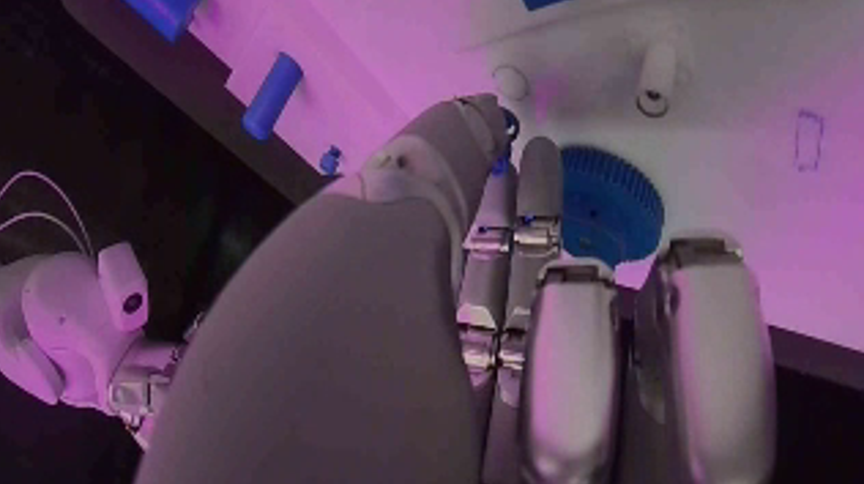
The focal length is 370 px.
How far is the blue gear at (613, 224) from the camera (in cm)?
13.2
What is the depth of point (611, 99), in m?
0.106
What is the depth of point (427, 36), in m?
0.127
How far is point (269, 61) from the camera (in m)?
0.188
